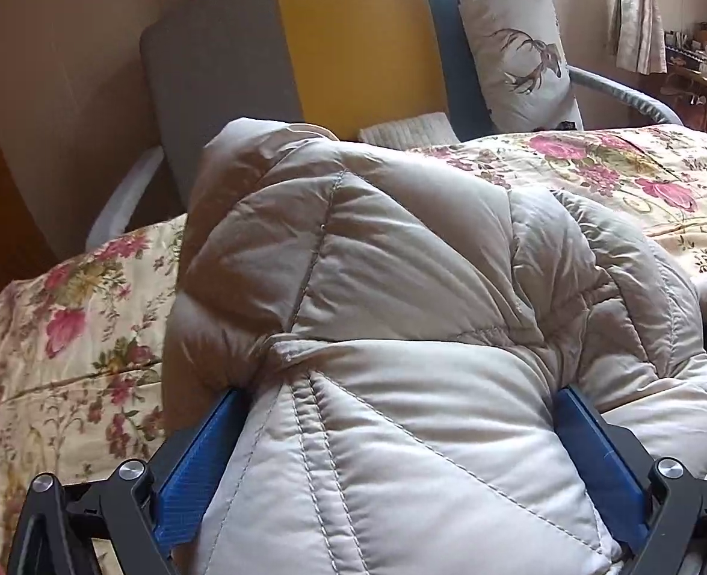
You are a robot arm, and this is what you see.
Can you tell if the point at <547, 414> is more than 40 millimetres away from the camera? Yes.
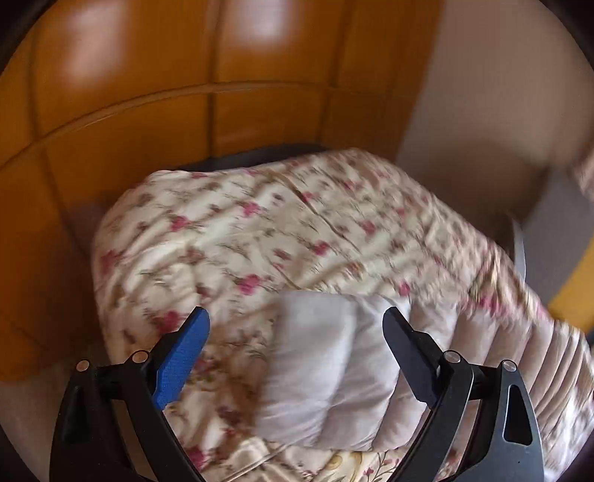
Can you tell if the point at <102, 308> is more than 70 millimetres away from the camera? Yes.
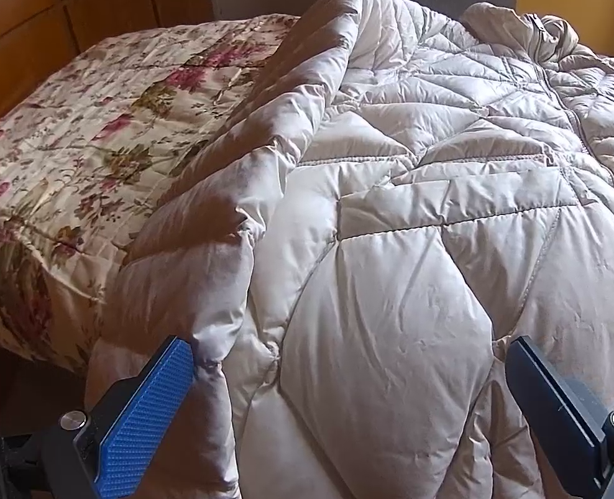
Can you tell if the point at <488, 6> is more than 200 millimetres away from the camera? Yes.
